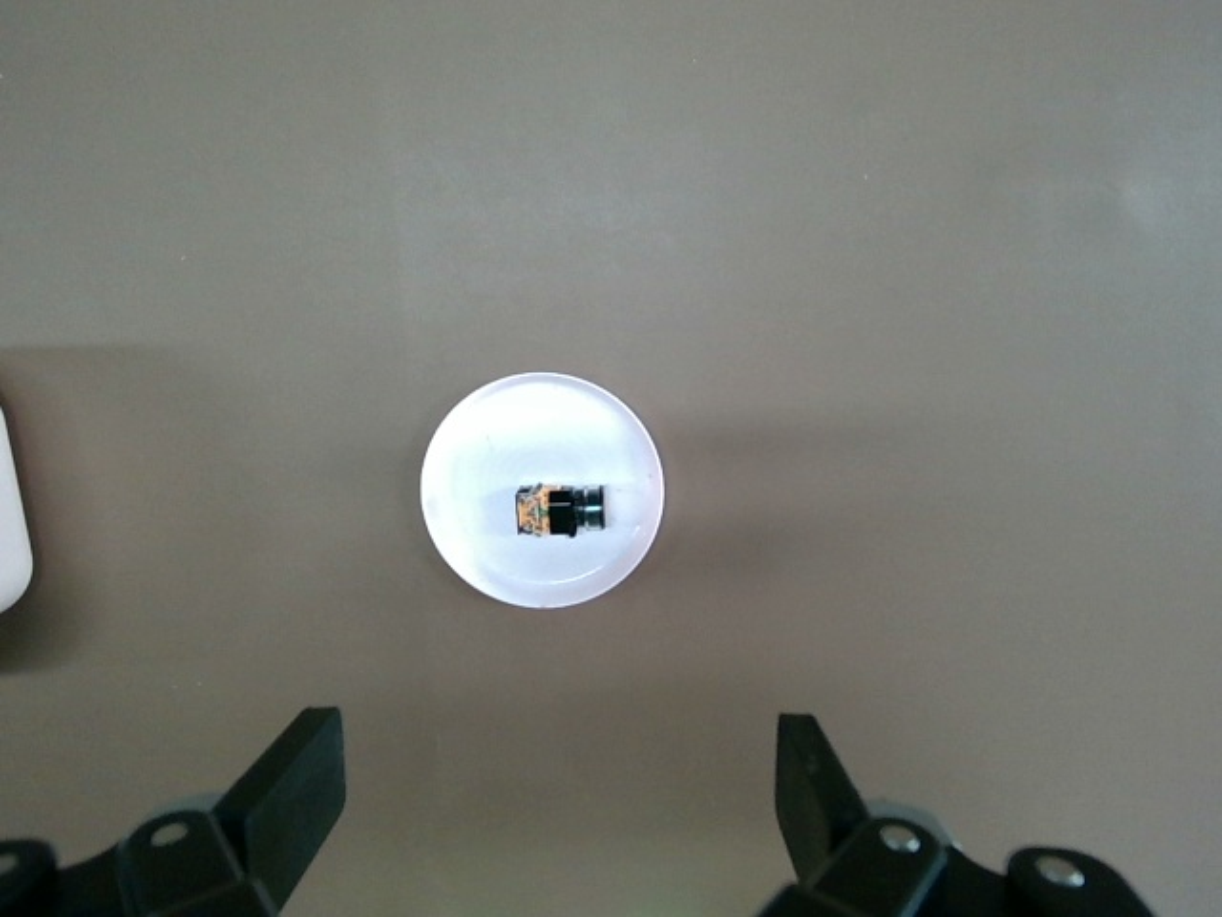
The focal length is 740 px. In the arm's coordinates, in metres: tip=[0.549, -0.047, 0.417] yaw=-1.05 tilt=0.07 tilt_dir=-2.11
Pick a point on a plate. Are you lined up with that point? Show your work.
Plate: pixel (531, 428)
Going straight down, the gripper lands at: (578, 445)
Offset right in the picture ≈ -0.036 m
Offset up in the picture ≈ 0.014 m
Picture right, in the arm's axes = (cos(yaw), sin(yaw)) = (cos(-1.05), sin(-1.05)) = (0.498, -0.867)
Picture up, in the arm's axes = (-sin(yaw), cos(yaw)) = (0.867, 0.498)
Move = offset right · picture right + offset up · picture up = -0.036 · (0.498, -0.867) + 0.014 · (0.867, 0.498) = (-0.006, 0.038) m
New position = tip + move = (0.549, -0.047) + (-0.006, 0.038) = (0.543, -0.009) m
Distance to move = √((-0.006)² + 0.038²) = 0.038 m
Lined up (within 0.02 m)? 0.038 ≥ 0.02, so no
